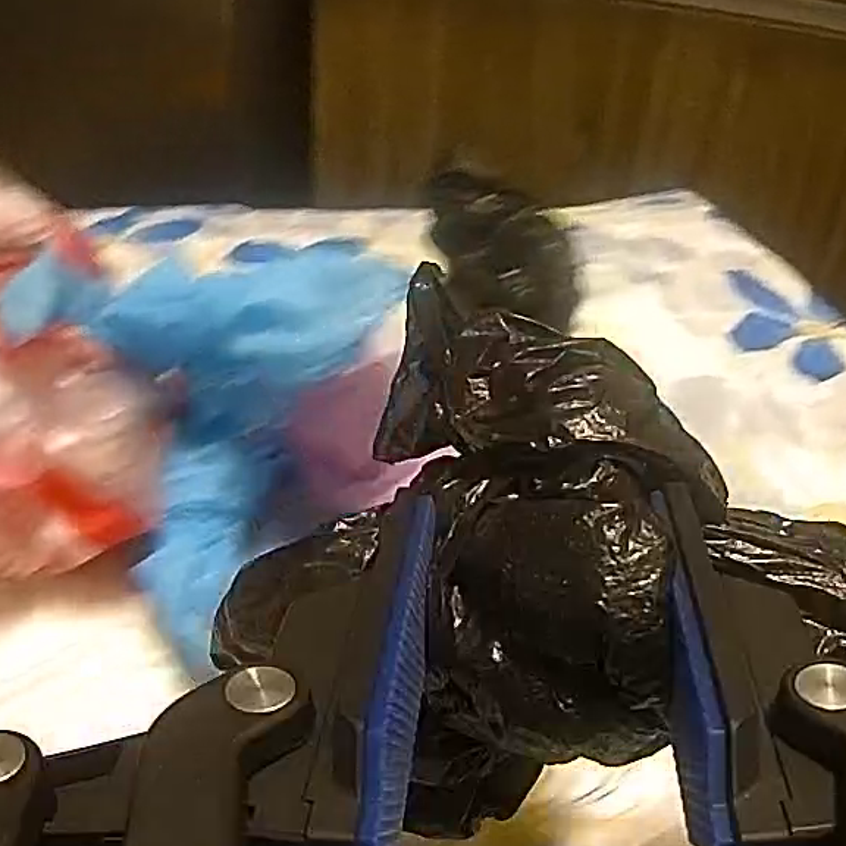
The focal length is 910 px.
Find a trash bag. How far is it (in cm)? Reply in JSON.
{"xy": [503, 243], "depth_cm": 37.5}
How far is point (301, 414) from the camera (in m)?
0.244
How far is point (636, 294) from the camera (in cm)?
46.2
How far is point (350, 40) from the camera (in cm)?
93.1
